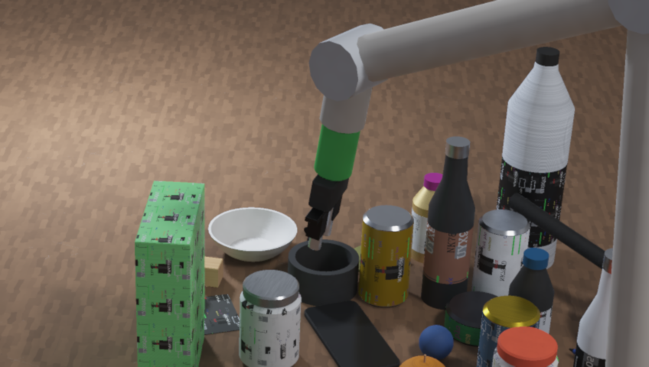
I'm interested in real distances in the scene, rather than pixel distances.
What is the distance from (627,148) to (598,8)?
12.6 centimetres

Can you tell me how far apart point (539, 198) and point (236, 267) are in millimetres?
422

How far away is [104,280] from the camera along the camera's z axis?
1.844 meters

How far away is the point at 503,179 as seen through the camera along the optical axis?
1.875 metres

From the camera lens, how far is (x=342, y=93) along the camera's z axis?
4.475 feet

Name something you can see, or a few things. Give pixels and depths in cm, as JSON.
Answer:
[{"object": "ball", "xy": [436, 342], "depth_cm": 168.5}, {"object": "bottle", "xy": [538, 144], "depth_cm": 181.8}]

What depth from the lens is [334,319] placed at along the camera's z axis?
69.51 inches

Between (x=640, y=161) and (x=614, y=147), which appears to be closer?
(x=640, y=161)

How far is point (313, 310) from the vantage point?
5.849 feet

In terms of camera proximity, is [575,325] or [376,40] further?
[575,325]

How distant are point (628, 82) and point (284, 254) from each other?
0.830m

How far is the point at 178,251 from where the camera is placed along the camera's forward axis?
1509 mm

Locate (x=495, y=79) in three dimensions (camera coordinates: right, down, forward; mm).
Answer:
(311, -190, 2516)

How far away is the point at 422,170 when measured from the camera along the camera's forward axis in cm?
217.2

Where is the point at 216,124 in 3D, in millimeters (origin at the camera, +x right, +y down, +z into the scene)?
(-179, -98, 2294)

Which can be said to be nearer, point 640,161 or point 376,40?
point 640,161

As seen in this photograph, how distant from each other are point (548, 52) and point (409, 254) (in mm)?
320

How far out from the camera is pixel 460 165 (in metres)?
1.733
